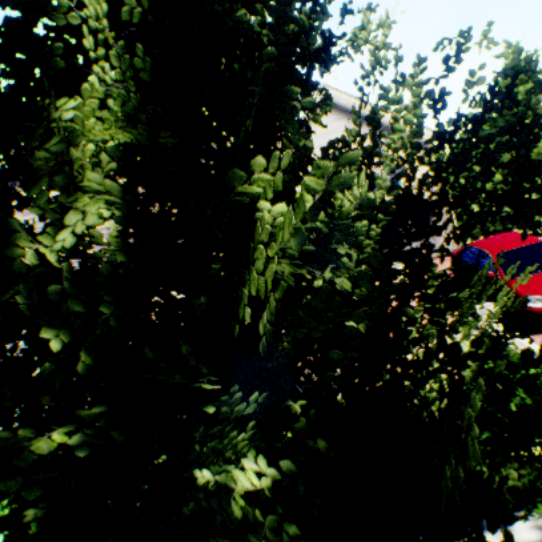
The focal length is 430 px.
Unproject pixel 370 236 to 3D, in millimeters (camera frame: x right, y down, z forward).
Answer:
(475, -154, 1981)

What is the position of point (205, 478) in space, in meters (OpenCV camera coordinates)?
(-0.29, 0.94, 1.86)

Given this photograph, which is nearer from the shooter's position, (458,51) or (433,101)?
(433,101)

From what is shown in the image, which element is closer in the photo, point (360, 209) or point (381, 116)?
point (360, 209)

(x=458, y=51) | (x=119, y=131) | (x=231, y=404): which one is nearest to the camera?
(x=231, y=404)

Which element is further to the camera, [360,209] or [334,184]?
[360,209]

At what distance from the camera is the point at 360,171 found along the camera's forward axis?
2.62 meters

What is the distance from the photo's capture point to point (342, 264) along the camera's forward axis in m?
2.00

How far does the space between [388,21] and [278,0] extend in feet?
3.40

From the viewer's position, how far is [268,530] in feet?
5.68

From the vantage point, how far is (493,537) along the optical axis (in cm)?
463

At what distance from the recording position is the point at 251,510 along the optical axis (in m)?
1.82

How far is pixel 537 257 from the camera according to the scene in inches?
401

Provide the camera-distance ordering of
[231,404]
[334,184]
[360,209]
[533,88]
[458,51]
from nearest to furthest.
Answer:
[334,184] → [360,209] → [231,404] → [533,88] → [458,51]

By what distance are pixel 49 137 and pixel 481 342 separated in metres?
1.81

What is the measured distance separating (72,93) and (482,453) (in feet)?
8.18

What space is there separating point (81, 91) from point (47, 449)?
1340 mm

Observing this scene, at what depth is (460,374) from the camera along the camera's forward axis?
97 centimetres

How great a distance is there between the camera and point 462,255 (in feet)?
40.7

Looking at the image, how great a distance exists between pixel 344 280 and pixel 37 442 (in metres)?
1.34

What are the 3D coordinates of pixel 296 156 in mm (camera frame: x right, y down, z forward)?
(123, -502, 1952)

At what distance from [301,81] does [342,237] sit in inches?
50.7

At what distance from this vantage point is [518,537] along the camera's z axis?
4.51 metres
